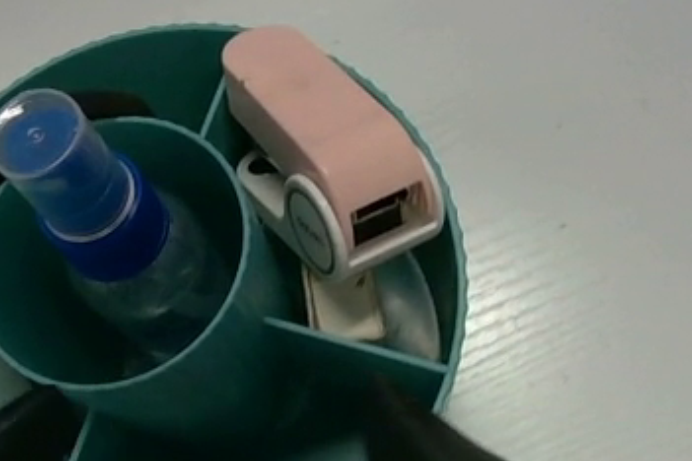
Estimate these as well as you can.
Would nudging the camera rightward bring the blue-capped bottle at (146, 266) closer to the middle of the view?
no
To spot the blue-capped bottle at (146, 266) near the end of an edge-to-edge sweep of the photo, should the sweep begin at the left or right edge?
right
